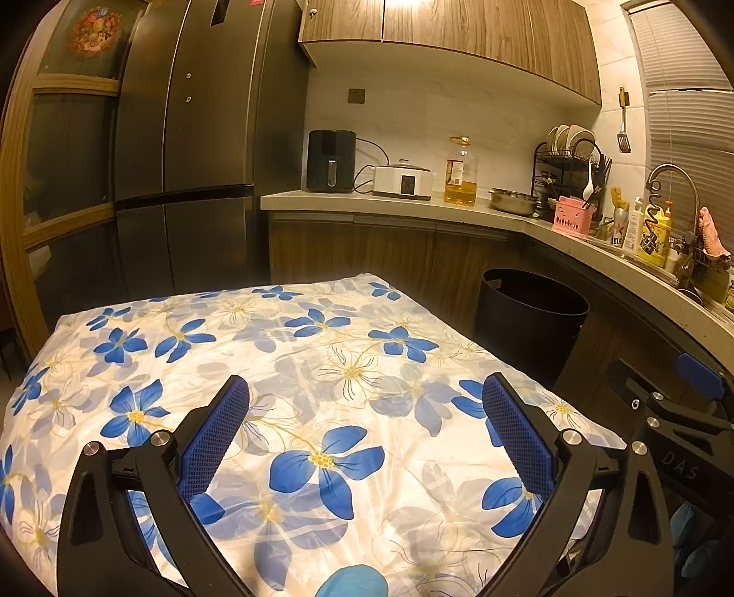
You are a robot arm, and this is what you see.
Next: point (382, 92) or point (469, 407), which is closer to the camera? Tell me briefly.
That would be point (469, 407).

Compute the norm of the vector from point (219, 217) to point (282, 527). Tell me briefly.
roughly 92.8 cm

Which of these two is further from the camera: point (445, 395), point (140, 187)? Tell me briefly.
Looks like point (140, 187).

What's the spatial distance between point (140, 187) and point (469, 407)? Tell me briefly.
roughly 125.5 cm

